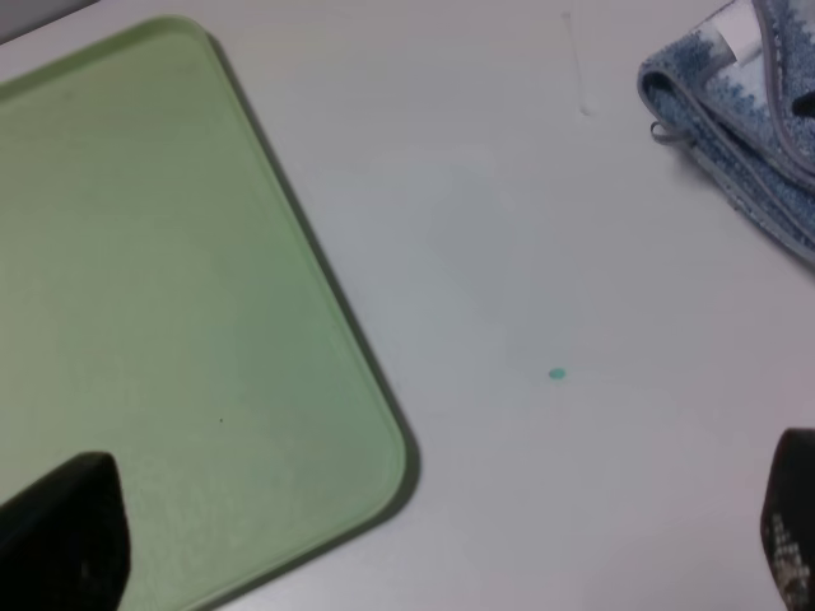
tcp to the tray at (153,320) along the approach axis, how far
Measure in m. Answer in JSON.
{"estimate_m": 0.317}
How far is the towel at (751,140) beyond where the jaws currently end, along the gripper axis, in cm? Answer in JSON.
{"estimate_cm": 31.0}
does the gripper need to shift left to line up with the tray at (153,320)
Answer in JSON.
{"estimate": true}
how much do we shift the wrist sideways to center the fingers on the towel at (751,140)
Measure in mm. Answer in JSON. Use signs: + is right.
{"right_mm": 176}
